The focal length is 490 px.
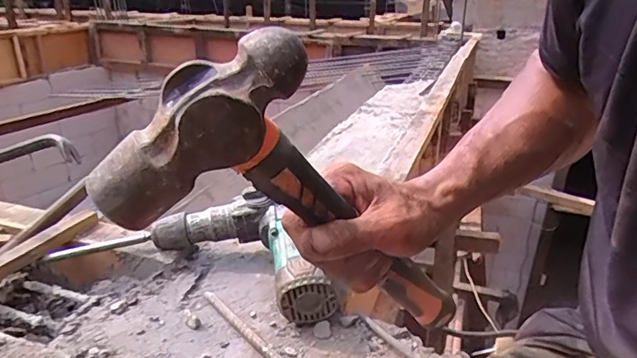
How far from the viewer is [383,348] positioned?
60.3 centimetres

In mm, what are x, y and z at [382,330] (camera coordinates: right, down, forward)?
(83, 194, 623)

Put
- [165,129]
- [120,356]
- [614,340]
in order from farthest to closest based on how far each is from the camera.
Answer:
[120,356]
[614,340]
[165,129]

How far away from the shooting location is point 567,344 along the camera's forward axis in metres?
0.390

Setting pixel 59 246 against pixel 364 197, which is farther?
pixel 59 246

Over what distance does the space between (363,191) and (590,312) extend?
176mm

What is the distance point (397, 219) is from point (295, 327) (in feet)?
1.200

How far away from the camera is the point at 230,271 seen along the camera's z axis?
2.441 ft

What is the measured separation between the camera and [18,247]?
72.9cm

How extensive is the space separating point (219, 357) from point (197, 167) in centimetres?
42.1

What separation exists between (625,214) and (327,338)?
42.3cm

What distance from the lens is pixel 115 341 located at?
1.956 ft

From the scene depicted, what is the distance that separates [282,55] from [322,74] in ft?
8.582

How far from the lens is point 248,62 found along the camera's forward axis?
218 mm

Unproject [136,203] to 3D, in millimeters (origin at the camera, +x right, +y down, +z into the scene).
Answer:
(-83, 11, 223)

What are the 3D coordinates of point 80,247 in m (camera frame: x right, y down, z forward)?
(-0.367, 0.105, 0.750)

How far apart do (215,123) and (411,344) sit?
479mm

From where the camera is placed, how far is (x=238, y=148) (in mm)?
230

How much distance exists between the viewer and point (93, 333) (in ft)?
2.003

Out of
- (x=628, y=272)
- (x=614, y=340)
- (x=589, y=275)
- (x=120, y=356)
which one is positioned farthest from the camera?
(x=120, y=356)

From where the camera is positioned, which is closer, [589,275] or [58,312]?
[589,275]

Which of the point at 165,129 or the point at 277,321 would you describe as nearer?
the point at 165,129

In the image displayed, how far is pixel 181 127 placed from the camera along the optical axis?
8.36 inches
